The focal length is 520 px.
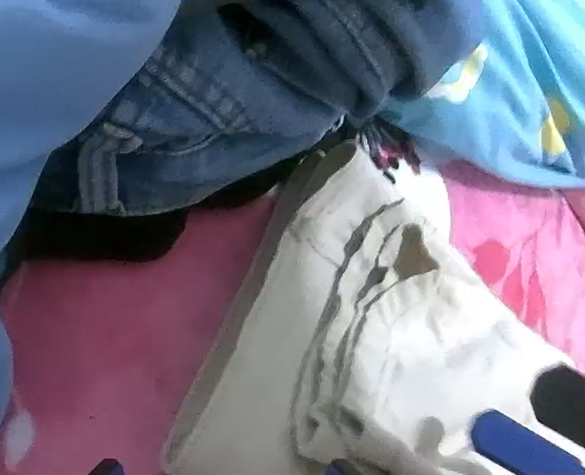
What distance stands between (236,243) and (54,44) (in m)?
0.15

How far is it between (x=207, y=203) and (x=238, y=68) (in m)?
0.09

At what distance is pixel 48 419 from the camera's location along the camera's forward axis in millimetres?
171

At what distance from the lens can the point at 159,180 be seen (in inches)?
7.79

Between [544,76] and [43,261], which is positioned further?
[544,76]

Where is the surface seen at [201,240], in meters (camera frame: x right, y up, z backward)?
(-0.042, -0.001, -0.246)

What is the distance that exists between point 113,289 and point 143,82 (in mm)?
95

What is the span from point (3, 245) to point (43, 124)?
0.04m

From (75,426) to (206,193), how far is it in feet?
0.37

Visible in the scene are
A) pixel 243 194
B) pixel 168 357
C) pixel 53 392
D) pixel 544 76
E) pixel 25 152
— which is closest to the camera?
pixel 25 152

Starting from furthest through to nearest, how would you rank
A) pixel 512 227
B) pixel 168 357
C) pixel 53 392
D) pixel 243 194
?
pixel 512 227 > pixel 243 194 > pixel 168 357 > pixel 53 392

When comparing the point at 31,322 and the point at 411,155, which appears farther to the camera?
the point at 411,155

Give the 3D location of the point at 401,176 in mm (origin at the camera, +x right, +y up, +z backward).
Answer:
(78, 46, -374)

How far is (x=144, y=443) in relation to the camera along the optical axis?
0.19 metres

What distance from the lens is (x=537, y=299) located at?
439mm

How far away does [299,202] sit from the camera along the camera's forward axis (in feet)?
0.90

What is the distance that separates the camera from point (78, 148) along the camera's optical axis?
165mm

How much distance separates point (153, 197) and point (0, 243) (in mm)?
71

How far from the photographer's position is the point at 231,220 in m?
0.26

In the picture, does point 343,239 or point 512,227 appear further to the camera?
point 512,227

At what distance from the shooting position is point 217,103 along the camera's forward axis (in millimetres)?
176

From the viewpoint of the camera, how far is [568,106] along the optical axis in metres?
0.39

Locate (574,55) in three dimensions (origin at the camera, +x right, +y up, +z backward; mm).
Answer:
(231, 160, -370)
